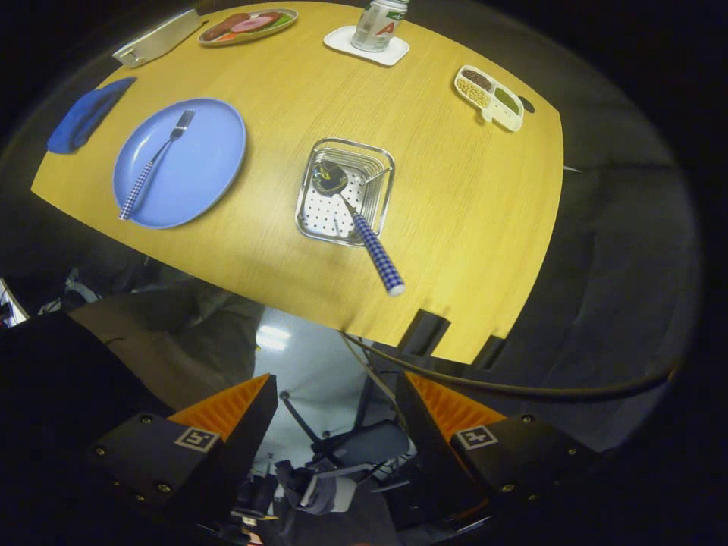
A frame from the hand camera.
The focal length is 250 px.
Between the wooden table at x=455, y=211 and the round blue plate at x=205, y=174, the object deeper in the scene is the wooden table.
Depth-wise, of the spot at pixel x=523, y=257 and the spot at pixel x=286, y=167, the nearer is the spot at pixel x=286, y=167.
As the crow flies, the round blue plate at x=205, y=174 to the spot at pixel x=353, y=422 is 143.5 centimetres.
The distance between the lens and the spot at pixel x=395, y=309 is 33.5 centimetres.
